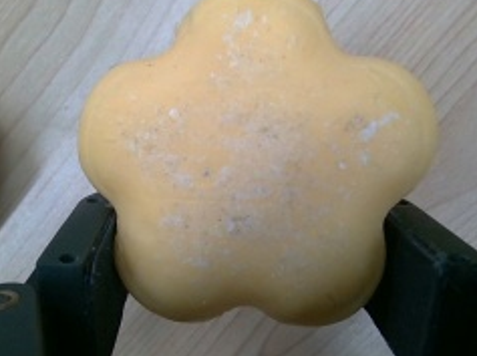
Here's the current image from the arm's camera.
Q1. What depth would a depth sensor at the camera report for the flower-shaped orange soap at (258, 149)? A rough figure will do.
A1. Approximately 7 cm.

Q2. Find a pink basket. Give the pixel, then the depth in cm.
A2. I can't tell, because I don't see any pink basket.

